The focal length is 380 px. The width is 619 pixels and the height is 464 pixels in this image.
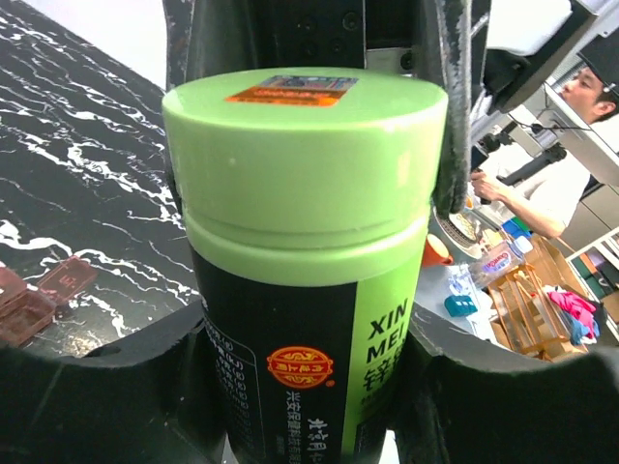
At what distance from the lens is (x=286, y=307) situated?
0.218 feet

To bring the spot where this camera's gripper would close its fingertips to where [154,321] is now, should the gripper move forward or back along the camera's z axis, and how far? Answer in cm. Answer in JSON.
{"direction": "forward", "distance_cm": 22.0}

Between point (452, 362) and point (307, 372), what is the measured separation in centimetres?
2.8

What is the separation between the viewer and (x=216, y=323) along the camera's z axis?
7.9 centimetres

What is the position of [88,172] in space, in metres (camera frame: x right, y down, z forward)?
(-0.258, -0.073, 0.434)

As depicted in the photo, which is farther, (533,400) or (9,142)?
(9,142)

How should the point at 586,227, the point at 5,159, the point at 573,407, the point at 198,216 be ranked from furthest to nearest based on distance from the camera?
the point at 586,227 → the point at 5,159 → the point at 198,216 → the point at 573,407

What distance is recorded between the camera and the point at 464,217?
90.3 cm

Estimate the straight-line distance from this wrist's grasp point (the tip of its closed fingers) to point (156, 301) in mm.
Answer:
287

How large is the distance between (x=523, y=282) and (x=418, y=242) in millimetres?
2920

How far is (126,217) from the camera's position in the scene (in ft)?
1.40

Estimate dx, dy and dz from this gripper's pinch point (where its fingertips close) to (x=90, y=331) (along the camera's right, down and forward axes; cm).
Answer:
(-19.1, 6.4, 17.8)

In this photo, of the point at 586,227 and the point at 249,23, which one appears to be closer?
the point at 249,23

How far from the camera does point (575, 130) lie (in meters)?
0.82

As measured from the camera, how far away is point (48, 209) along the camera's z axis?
1.230ft

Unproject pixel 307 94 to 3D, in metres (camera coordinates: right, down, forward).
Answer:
(-0.001, -0.025, 0.067)

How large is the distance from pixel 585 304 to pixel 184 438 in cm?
274.5

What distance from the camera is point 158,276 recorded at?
0.40 m

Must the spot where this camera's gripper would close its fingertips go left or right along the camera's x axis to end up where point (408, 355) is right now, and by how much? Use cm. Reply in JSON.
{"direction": "right", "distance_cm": 2.6}

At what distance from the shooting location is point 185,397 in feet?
0.27

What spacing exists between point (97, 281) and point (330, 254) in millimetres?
367

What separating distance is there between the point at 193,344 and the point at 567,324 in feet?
8.67

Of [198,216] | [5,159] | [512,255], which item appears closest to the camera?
[198,216]

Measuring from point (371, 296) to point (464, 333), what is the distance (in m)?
0.04

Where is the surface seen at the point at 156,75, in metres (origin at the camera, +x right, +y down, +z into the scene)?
(-0.269, -0.278, 0.652)

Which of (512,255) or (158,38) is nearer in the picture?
(158,38)

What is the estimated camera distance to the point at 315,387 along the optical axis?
7.9cm
